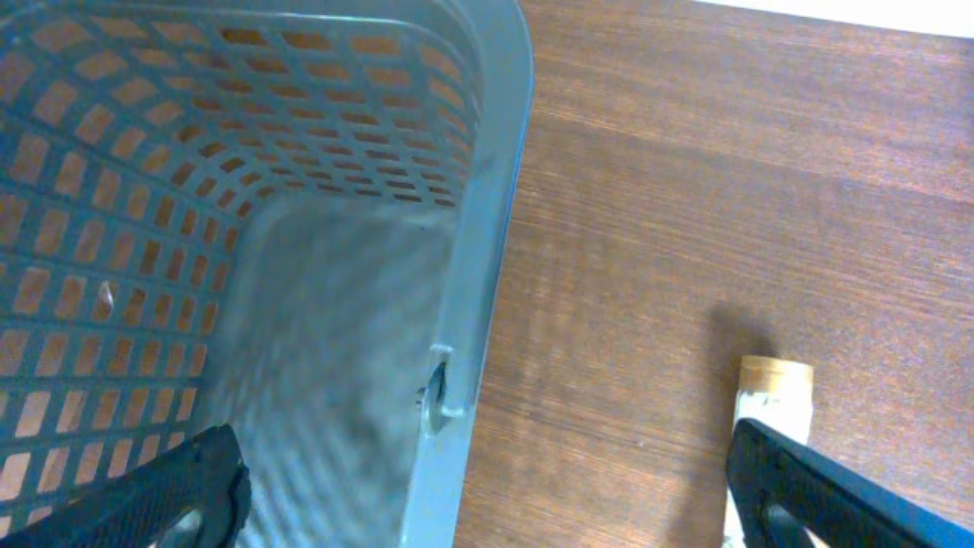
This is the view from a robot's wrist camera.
hmm, the tube seen at (775, 387)... left of my hand or right?
right

How far forward of the tool tip is the grey basket seen at (474, 305), along the tool axis, in millimeters? Just the number.
55

Give the two-axis move, ignoring depth, that centers the gripper on the grey basket seen at (474, 305). I need it in millimeters. Just the number. Use signs: + is right and down.
[-4, -1]

Given the gripper's current pointing direction, how far ahead of the fingertips is the tube seen at (775, 387), in millimeters? Just the number.
218

